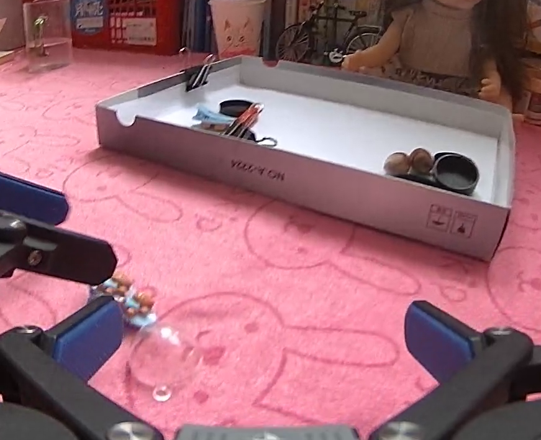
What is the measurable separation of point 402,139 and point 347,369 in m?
0.265

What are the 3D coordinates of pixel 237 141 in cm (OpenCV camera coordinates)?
(-2.1, -4.9, 28.5)

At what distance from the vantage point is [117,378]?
0.171m

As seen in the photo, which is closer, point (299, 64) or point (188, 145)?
point (188, 145)

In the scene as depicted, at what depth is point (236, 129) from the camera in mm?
355

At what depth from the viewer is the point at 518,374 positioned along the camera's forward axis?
7.7cm

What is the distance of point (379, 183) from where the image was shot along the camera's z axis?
253 millimetres

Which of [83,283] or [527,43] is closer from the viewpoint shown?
[83,283]

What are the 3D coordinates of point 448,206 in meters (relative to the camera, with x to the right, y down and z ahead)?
(0.097, -0.007, 0.240)

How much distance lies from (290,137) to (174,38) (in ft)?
1.285

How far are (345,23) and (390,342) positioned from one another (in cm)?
52.2

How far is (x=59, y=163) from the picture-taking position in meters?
0.327

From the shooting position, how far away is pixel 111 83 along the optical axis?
525mm

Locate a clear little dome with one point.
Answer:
(165, 361)

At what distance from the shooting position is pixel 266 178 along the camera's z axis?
287 millimetres

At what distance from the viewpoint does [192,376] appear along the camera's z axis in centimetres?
17.5

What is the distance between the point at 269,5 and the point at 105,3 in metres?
0.287
